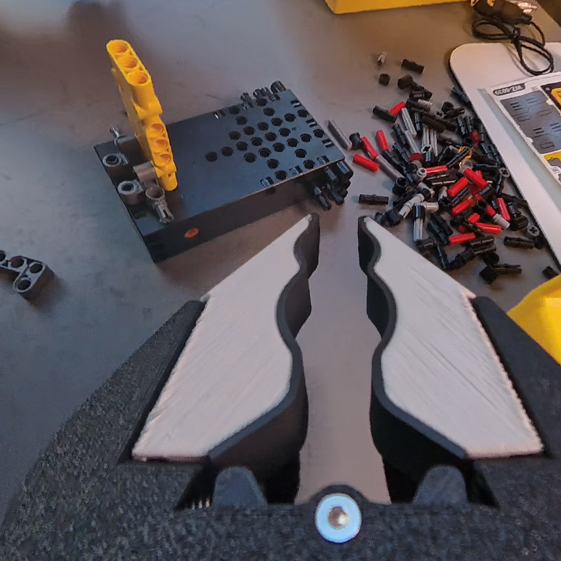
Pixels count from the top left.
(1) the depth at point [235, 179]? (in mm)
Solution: 191 mm.
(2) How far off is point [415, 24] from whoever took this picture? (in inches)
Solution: 11.7 in.
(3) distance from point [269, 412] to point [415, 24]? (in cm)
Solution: approx 33.9 cm
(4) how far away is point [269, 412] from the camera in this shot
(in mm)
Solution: Point [269, 412] sits about 71 mm away.
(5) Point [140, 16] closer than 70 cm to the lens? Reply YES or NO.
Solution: YES.
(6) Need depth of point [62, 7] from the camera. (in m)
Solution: 0.276 m from the camera.
